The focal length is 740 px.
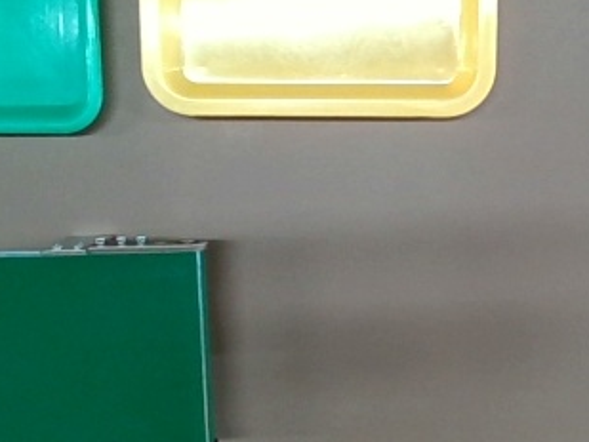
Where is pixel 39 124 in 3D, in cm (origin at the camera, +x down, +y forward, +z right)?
(-7.3, 58.3, -19.0)

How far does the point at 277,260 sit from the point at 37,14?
0.26 metres

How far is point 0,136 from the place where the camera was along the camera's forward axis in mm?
605

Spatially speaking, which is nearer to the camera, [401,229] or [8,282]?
[8,282]

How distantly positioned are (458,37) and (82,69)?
0.29 m

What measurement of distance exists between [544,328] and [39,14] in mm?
471

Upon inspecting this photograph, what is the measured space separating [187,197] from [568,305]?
0.32m

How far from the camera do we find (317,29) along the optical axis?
57.3cm

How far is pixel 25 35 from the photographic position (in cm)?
59.1

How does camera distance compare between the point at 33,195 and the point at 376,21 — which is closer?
the point at 376,21

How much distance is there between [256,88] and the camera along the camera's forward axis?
1.902 ft

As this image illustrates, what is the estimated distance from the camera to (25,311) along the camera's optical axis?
55.5 centimetres

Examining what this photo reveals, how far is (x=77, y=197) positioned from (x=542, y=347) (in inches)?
15.60

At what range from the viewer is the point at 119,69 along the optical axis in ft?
1.94

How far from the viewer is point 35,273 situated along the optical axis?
0.55 m

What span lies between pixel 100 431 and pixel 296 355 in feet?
0.52

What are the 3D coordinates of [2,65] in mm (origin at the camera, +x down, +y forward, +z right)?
(-120, 596, -222)

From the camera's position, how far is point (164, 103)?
567 millimetres

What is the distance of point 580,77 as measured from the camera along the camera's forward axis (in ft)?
1.84

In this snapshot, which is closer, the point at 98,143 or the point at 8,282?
the point at 8,282

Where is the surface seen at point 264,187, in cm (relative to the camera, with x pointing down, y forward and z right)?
(-2.7, 59.5, -2.3)
